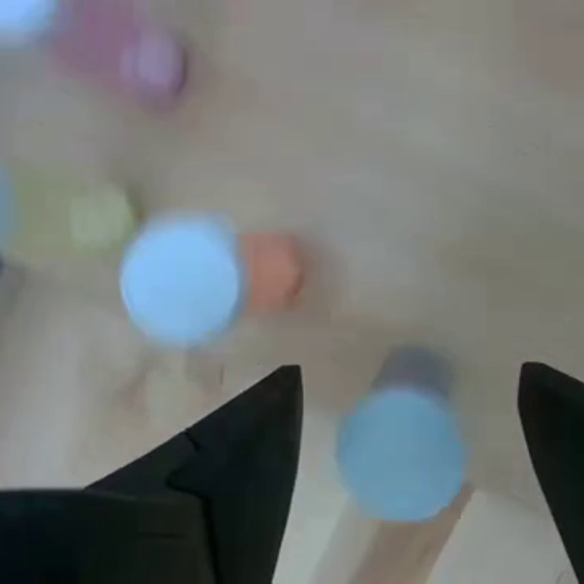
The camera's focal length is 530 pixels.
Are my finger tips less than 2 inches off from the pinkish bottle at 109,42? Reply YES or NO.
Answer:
NO
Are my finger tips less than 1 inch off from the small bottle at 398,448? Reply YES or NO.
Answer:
YES
